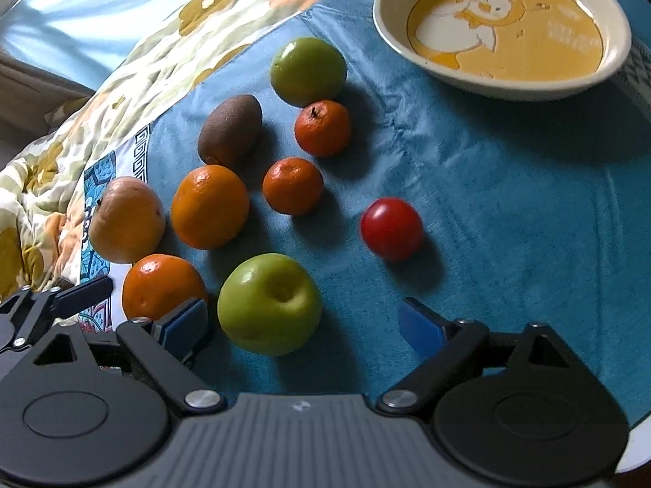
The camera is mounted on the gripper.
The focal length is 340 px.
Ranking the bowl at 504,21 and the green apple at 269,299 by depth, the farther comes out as the bowl.
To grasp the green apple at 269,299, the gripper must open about 0.051 metres.
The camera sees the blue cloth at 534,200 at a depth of 0.149 metres.
